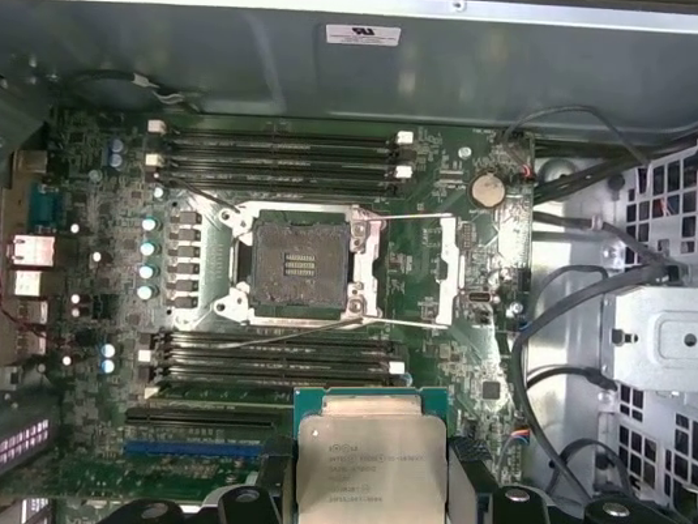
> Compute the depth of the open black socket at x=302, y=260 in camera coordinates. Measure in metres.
Roughly 0.32 metres.
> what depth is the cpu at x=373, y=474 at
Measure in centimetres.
About 14 centimetres.
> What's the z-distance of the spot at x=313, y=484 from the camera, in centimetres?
14 centimetres from the camera.
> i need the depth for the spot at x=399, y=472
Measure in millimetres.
The depth is 145 millimetres.
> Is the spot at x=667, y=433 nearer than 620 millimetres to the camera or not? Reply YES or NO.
YES
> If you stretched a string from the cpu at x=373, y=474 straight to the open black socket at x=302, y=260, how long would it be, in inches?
approx 7 inches
